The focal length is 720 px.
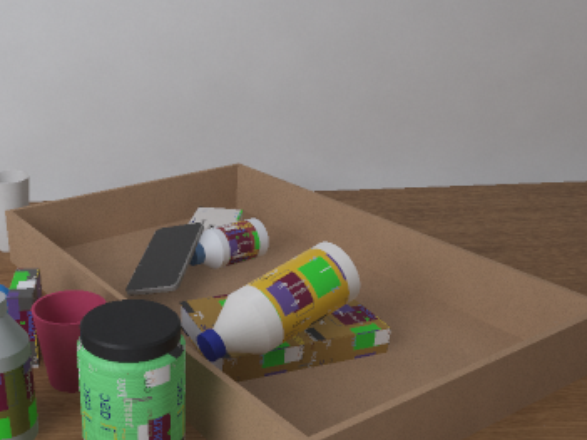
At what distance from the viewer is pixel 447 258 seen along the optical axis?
90.9 cm

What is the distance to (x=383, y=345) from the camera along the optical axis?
796 mm

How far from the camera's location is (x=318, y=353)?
2.486 feet

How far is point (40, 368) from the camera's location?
0.72 meters

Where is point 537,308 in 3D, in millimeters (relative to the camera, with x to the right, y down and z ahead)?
(255, 98, 833)

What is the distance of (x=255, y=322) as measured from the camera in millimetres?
679

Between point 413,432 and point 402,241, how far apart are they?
14.68 inches

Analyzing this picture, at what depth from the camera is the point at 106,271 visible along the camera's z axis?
3.091 ft

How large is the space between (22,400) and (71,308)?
14.3cm

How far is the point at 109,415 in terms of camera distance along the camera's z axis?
521 mm

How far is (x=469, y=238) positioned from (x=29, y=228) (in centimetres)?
64.0

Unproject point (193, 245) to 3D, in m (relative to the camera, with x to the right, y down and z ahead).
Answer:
(-0.128, 0.032, 0.921)

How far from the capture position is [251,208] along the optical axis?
1176 millimetres

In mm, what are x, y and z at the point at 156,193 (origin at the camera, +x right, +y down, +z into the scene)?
(-208, -41, 1089)

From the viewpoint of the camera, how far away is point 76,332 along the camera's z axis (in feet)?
2.13
